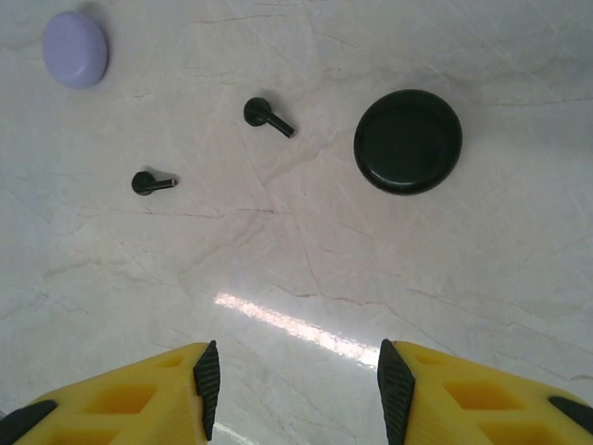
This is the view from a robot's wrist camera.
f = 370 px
- What is the depth value of the surface at (55,119)?
- It's 0.285 meters away.
- What is the depth value of the black case located at (408,141)?
- It's 0.166 meters away.
- What is the depth value of the surface at (111,114)?
- It's 0.261 meters away.
- What is the depth value of the lavender case located at (75,48)?
- It's 0.241 meters away.
- What is the depth value of the surface at (400,70)?
- It's 0.181 meters away.
